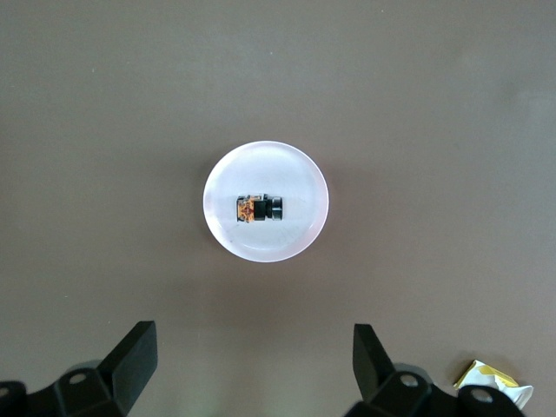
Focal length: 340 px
Input: How far from the pink plate seen at column 287, row 244 is the orange switch seen at column 260, row 208?
Output: 0.081m or so.
Input: How far from pixel column 520, row 381 is pixel column 363, row 236?
Output: 0.445m or so.
Input: How far from pixel column 520, row 155 is pixel column 368, row 306?
Output: 0.336m or so.
Input: How far from pixel column 207, row 171 is pixel column 353, row 269?
Output: 0.279m or so.
Input: Identify the one closer to the camera: the orange switch seen at column 260, row 208 or pixel column 407, row 280.
Output: The orange switch seen at column 260, row 208 is nearer the lens.
Input: Depth of pixel column 353, row 269 from the viewer?
Output: Roughly 0.548m from the viewpoint.
Input: Which is farther out, pixel column 520, row 381 or the pink plate seen at column 287, row 244?
Output: Pixel column 520, row 381 is deeper.
